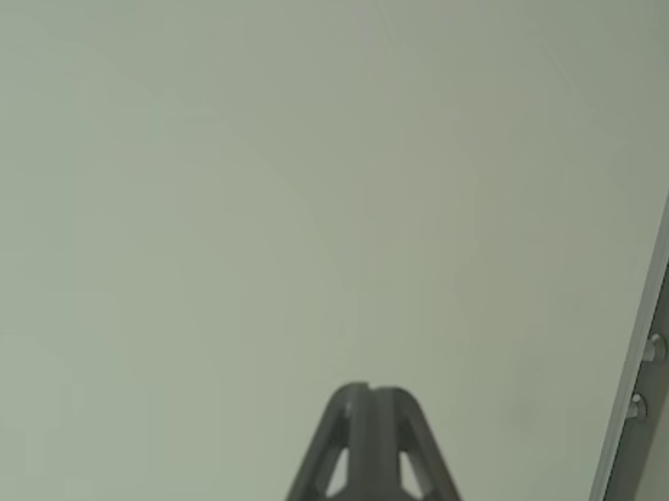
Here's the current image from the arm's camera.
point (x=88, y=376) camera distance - 755 mm
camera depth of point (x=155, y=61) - 650 mm
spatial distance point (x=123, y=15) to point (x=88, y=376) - 365 mm
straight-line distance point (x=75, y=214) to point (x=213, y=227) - 129 mm
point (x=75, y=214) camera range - 691 mm
